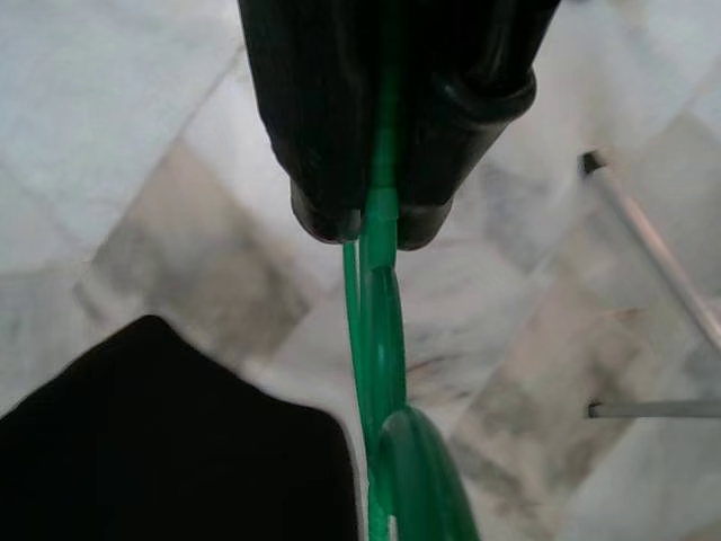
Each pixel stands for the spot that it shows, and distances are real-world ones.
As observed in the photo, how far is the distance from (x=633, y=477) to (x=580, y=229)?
1.753 feet

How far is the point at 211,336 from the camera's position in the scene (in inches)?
28.80

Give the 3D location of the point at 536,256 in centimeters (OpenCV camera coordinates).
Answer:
(28.3, -3.3, 72.4)

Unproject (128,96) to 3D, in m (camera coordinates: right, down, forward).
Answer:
(-0.320, -0.250, 0.619)

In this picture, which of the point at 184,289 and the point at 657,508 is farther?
the point at 657,508

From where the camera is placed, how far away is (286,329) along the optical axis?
0.73 meters

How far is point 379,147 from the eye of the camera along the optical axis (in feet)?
0.22

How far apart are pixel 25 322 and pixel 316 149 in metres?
0.84

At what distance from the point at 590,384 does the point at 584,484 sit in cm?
22.4

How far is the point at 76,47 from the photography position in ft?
1.97

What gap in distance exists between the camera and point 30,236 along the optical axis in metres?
0.67

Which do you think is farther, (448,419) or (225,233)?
(448,419)

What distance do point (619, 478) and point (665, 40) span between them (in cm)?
77.7

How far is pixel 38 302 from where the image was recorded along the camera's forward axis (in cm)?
70.2

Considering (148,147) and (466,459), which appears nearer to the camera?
(148,147)

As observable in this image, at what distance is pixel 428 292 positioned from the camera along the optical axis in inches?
28.71

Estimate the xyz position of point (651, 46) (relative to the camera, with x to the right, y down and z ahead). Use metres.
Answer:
(0.411, -0.325, 0.632)

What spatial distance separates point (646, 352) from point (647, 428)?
0.535 feet

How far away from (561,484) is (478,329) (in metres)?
0.39

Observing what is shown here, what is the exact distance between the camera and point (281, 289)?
0.71 m

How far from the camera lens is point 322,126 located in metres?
0.06
